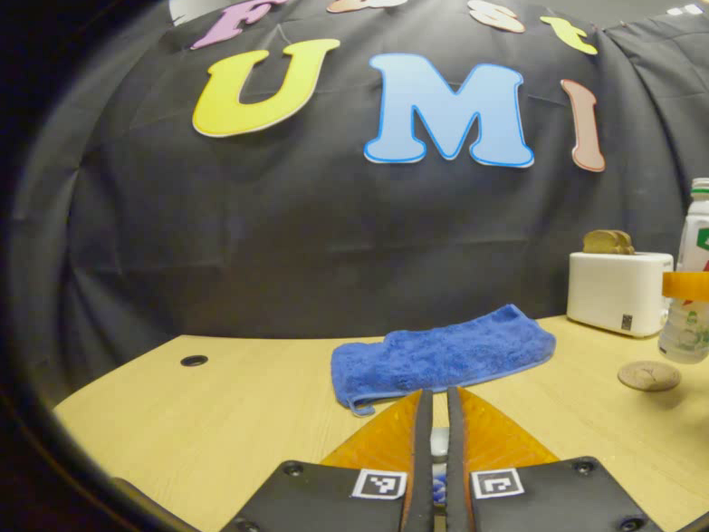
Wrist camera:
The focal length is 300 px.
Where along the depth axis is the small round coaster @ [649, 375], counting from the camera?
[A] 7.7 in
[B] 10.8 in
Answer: A
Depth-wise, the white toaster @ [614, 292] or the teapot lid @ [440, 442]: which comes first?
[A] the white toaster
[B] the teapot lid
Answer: B
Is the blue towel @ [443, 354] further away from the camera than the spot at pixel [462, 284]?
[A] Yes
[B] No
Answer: B
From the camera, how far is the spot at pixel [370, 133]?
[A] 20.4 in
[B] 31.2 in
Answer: A
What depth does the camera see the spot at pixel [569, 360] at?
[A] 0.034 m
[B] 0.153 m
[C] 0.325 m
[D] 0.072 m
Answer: C
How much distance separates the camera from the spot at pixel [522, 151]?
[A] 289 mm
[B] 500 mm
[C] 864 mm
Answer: B
